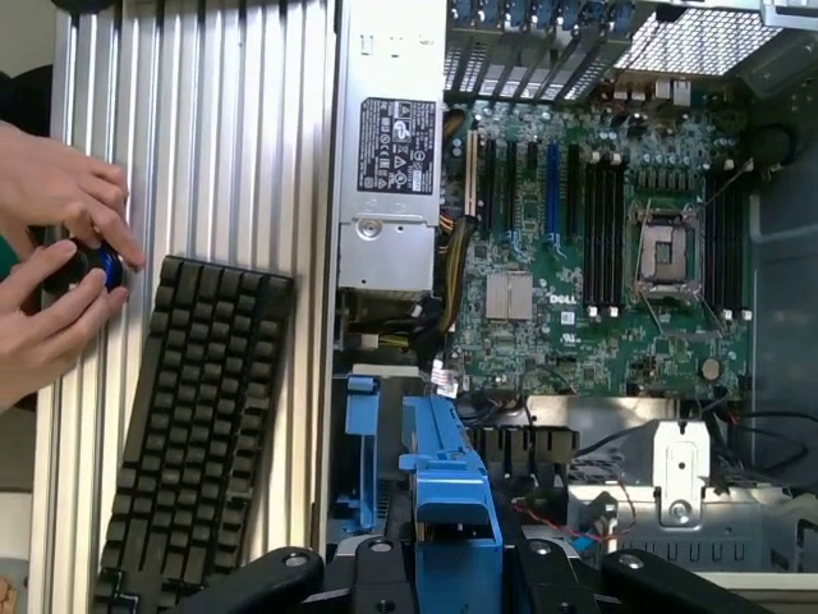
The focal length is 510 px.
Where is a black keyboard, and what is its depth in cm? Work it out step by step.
Position in the image: (211, 357)
Edges: (128, 432), (259, 458)
Size in the image = √((259 − 128)² + (458 − 432)²) = 134 px
Physical size ≈ 12.1 cm
Depth = focal length × physical size ÷ size in the image = 510 × 12.1 ÷ 134 = 46.1 cm
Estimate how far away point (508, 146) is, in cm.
48.7
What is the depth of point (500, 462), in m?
0.40
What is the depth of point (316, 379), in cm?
49.3
